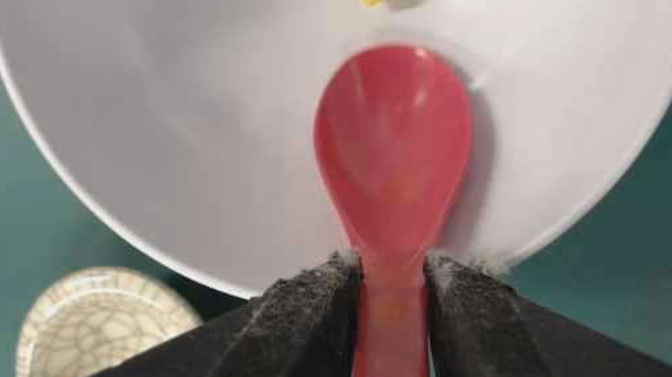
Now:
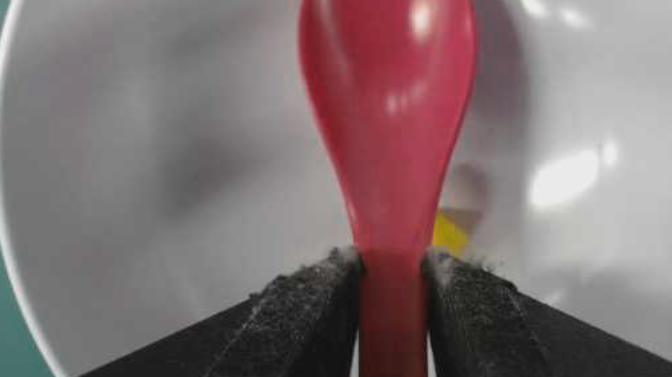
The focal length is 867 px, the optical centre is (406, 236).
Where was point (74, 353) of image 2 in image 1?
[57, 129]
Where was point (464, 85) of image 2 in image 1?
moved
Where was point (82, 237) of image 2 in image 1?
[58, 28]
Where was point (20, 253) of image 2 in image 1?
[3, 39]
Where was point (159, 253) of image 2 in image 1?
[132, 48]
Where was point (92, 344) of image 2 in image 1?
[73, 123]
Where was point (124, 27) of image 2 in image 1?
out of view
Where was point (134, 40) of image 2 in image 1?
out of view
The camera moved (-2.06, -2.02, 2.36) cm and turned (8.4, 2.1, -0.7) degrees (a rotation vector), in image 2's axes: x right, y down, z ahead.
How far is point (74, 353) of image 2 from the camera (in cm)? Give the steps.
Same point in image 1: (57, 129)
Lens distortion: small
With the camera's turn undone = (57, 129) rotated by (-8.4, -2.1, 0.7) degrees = (23, 252)
Parallax in y = 252 − 353 = -101 px
Pixels from centre = 252 − 236 = 16 px
Depth = (focal length × move down − pixels from centre × move ahead) / parallax = (867 × (-2.02) − 16 × 2.36) / (-101) = (-1751.34 − 37.76) / (-101) = -1789.1 / (-101) = 17.7 cm
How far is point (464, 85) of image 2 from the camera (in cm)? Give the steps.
Same point in image 1: it moved, so can't triangulate
Estimated depth ≈ 18.0 cm
